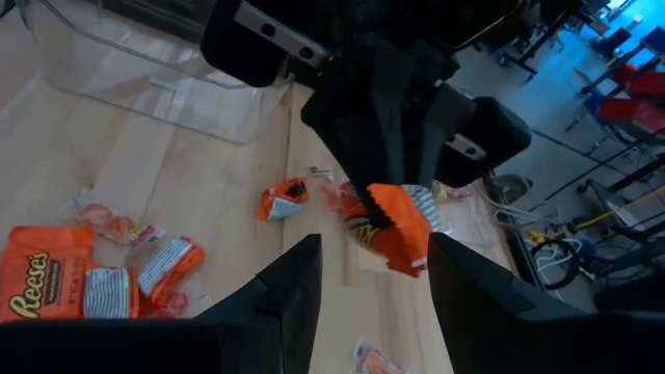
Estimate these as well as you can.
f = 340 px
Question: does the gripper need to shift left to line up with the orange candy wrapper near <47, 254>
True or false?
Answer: true

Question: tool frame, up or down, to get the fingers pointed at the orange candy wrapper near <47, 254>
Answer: down

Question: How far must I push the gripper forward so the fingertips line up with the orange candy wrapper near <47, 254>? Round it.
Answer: about 0.12m

